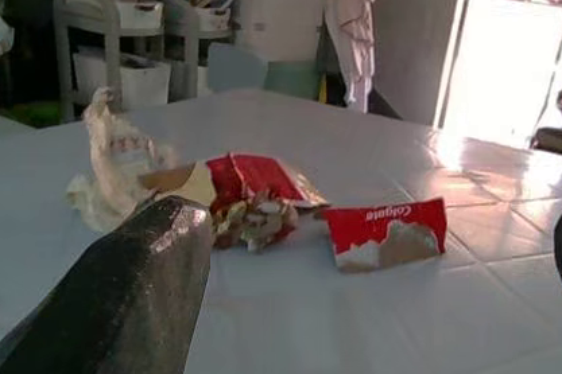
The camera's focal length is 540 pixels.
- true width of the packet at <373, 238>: 5 cm.
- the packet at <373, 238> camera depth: 44 cm.
